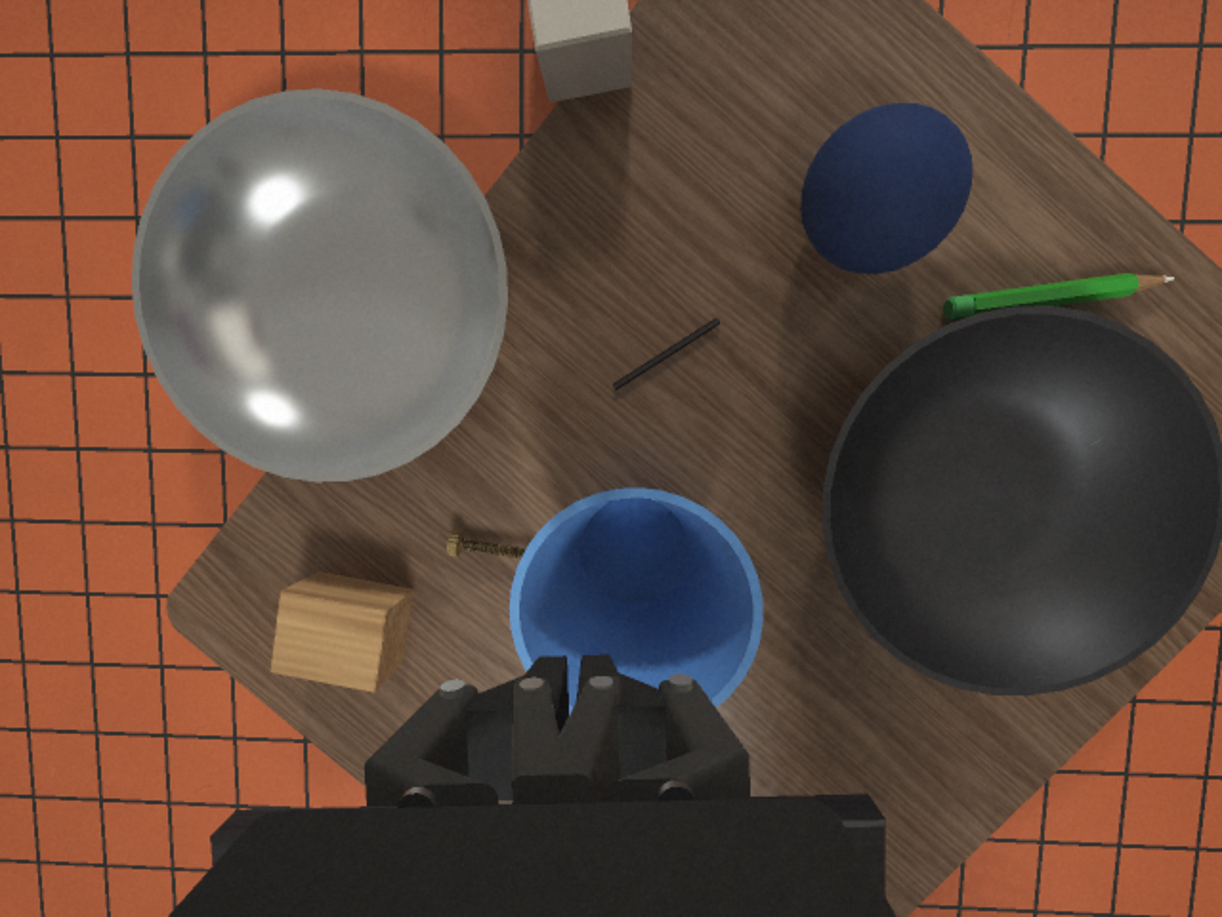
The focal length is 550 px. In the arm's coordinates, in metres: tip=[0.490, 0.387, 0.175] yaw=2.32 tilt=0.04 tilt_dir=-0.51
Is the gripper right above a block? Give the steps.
Block: pixel (340, 631)
Going straight down, the gripper lands at: (603, 555)
Error right in the image ≈ -0.109 m
Error up in the image ≈ -0.023 m
Image right, in the arm's axes = (cos(yaw), sin(yaw)) = (cos(2.32), sin(2.32)) = (-0.681, 0.732)
Image up, in the arm's axes = (-sin(yaw), cos(yaw)) = (-0.732, -0.681)
Move = error right × image right + error up × image up = -0.109 × (-0.681, 0.732) + (-0.023) × (-0.732, -0.681) = (0.091, -0.064) m
New position = tip + move = (0.490, 0.387) + (0.091, -0.064) = (0.581, 0.323) m
Distance to move = √(0.091² + (-0.064)²) = 0.111 m
Lined up (within 0.02 m)? 0.111 ≥ 0.02, so no
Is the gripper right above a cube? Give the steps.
Cube: pixel (583, 46)
Going straight down, the gripper lands at: (603, 555)
Error right in the image ≈ 0.000 m
Error up in the image ≈ 0.197 m
Image right, in the arm's axes = (cos(yaw), sin(yaw)) = (cos(2.32), sin(2.32)) = (-0.681, 0.732)
Image up, in the arm's axes = (-sin(yaw), cos(yaw)) = (-0.732, -0.681)
Move = error right × image right + error up × image up = 0.000 × (-0.681, 0.732) + 0.197 × (-0.732, -0.681) = (-0.144, -0.134) m
New position = tip + move = (0.490, 0.387) + (-0.144, -0.134) = (0.346, 0.253) m
Distance to move = √((-0.144)² + (-0.134)²) = 0.197 m
Lined up (within 0.02 m)? 0.197 ≥ 0.02, so no
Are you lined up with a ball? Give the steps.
Ball: pixel (886, 188)
Going straight down, the gripper lands at: (603, 555)
Error right in the image ≈ 0.100 m
Error up in the image ≈ 0.134 m
Image right, in the arm's axes = (cos(yaw), sin(yaw)) = (cos(2.32), sin(2.32)) = (-0.681, 0.732)
Image up, in the arm's axes = (-sin(yaw), cos(yaw)) = (-0.732, -0.681)
Move = error right × image right + error up × image up = 0.100 × (-0.681, 0.732) + 0.134 × (-0.732, -0.681) = (-0.166, -0.018) m
New position = tip + move = (0.490, 0.387) + (-0.166, -0.018) = (0.324, 0.369) m
Distance to move = √((-0.166)² + (-0.018)²) = 0.167 m
Lined up (within 0.02 m)? 0.167 ≥ 0.02, so no
